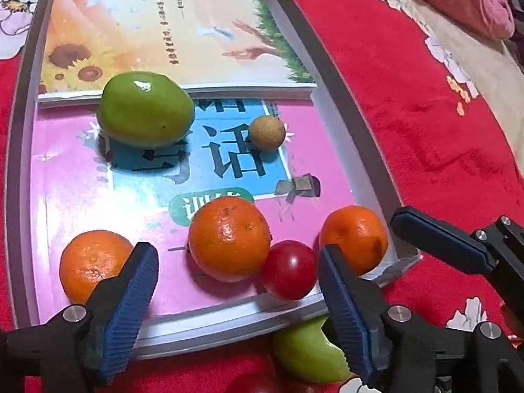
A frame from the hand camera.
**Question:** Reading the picture downward from its upper edge, which comes last, the red tomato at (x=288, y=269) or the green fruit at (x=146, y=109)?
**Answer:** The red tomato

**Question:** In pixel coordinates where y counts downward from the top row, which of the green fruit at (x=146, y=109) or the red tomato at (x=288, y=269) has the larger y value?
**Answer:** The red tomato

